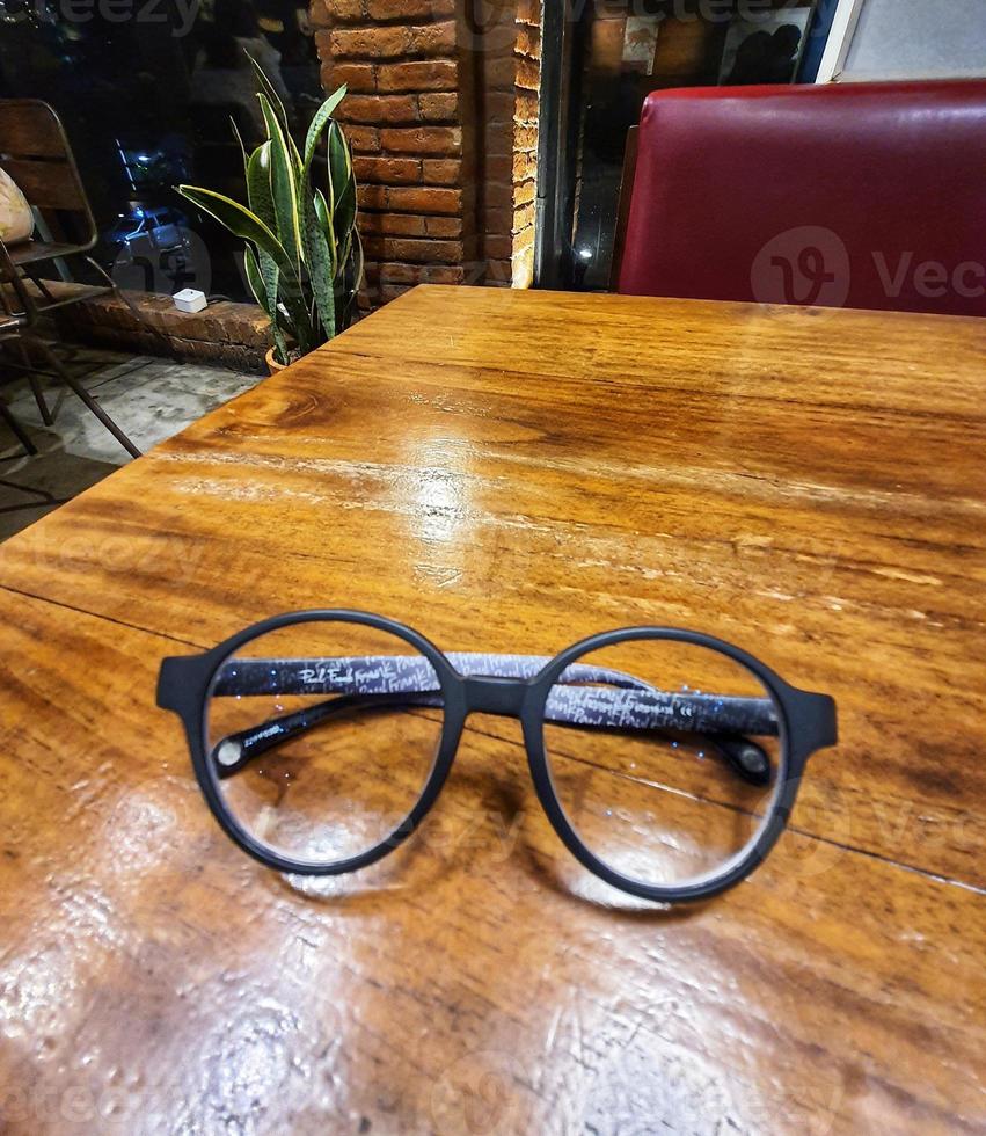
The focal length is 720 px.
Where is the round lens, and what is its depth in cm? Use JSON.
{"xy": [663, 758], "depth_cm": 15.1}
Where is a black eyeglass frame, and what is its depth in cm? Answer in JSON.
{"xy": [524, 706], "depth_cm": 14.5}
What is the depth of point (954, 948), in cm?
12.3
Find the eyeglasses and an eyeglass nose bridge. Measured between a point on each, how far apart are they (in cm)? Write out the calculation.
Eyeglasses: at (589, 730), depth ≈ 15.6 cm
Eyeglass nose bridge: at (495, 696), depth ≈ 14.5 cm
Offset across the image ≈ 2.3 cm
Depth offset = 15.6 − 14.5 = 1.1 cm
Distance = √(offset across the image² + depth offset²) = √(2.3² + 1.1²) = 2.5 cm
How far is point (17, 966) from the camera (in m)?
0.122
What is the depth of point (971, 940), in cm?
12.3
